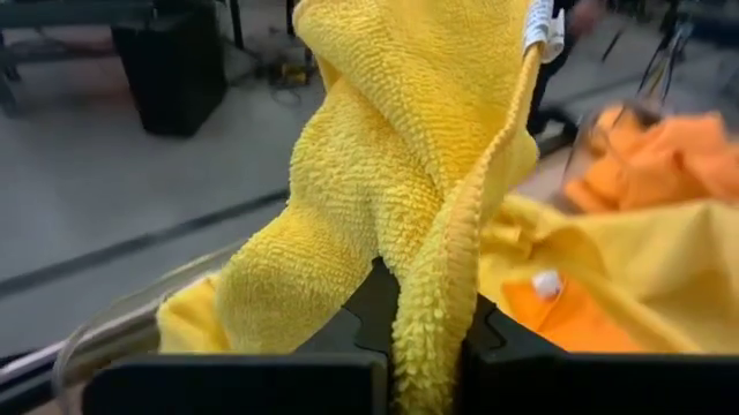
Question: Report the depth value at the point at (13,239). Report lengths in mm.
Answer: roughly 1390 mm

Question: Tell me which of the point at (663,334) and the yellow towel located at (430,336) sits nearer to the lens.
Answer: the yellow towel located at (430,336)

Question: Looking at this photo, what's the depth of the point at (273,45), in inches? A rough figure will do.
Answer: roughly 122 in

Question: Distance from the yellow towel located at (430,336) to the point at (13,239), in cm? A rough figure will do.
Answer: roughly 190 cm

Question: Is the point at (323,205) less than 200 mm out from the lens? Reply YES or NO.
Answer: YES

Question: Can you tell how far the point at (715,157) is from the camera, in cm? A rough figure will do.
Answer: roughly 34 cm

